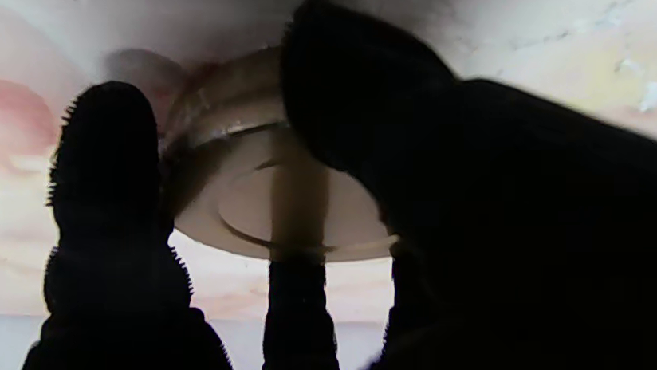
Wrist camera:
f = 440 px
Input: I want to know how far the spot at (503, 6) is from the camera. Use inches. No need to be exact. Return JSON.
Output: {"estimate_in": 3}
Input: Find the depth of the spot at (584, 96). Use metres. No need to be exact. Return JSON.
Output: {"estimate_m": 0.11}
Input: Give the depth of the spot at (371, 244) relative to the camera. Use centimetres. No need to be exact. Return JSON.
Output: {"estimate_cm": 15}
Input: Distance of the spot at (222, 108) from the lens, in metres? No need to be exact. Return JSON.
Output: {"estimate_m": 0.09}
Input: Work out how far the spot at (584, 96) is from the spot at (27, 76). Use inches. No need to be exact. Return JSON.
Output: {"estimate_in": 5}
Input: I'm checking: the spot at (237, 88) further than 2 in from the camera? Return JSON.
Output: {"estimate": true}
